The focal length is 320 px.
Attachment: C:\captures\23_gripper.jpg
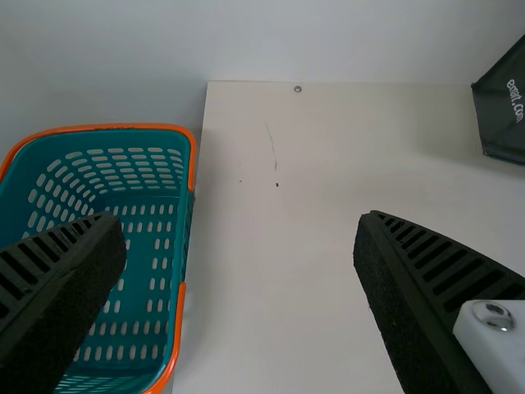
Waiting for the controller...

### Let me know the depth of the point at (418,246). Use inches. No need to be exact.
4 in

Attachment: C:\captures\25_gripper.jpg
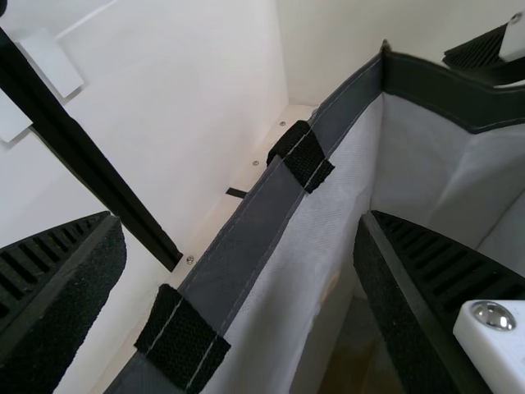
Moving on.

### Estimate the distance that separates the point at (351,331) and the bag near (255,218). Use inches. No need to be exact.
15 in

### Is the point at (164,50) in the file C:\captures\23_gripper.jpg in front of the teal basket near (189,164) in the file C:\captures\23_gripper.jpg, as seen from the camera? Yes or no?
No

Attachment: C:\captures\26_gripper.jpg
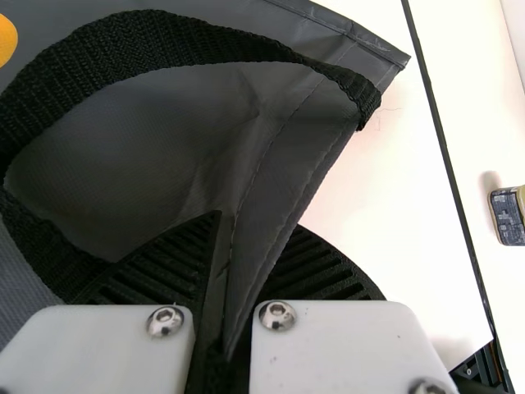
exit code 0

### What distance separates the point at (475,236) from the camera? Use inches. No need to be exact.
20 in

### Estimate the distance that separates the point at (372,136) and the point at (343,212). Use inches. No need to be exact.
5 in

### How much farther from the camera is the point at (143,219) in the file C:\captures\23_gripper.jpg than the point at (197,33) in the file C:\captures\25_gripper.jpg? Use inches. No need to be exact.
5 in

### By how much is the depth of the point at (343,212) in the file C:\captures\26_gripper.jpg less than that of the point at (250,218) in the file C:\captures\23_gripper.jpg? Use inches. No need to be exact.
4 in

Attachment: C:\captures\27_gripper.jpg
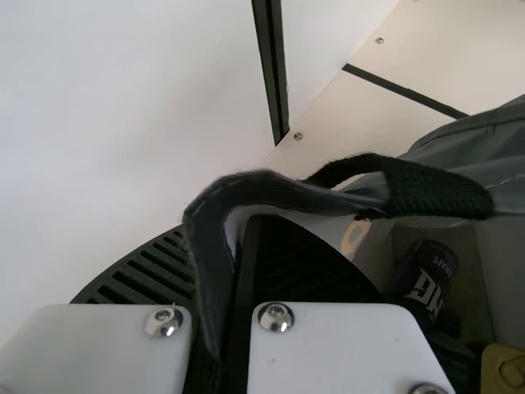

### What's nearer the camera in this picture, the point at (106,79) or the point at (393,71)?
The point at (106,79)

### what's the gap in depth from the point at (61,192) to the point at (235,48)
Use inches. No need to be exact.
3 in

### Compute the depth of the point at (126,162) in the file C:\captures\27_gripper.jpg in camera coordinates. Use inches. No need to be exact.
11 in

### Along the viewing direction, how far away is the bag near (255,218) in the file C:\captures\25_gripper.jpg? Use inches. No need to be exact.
6 in

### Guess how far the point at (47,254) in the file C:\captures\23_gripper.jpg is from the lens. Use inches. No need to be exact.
3 in

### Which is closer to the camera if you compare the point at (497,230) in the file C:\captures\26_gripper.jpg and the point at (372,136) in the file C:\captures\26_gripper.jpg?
The point at (372,136) in the file C:\captures\26_gripper.jpg

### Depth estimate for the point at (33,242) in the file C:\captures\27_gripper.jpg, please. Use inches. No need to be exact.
9 in

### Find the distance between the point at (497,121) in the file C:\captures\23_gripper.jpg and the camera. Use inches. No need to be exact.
19 in

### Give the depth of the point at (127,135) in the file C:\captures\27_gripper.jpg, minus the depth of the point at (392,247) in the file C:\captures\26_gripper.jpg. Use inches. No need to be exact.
-6 in

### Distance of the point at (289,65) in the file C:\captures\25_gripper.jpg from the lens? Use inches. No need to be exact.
29 in

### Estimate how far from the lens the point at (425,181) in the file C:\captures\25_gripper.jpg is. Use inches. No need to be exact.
9 in

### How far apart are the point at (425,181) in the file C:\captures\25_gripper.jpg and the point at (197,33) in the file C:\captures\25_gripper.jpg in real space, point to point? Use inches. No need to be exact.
16 in

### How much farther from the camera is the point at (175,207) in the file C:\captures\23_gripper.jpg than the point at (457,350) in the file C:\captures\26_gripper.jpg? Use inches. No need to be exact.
7 in

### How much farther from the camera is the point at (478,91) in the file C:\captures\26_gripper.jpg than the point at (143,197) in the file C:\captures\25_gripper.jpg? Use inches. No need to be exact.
3 in

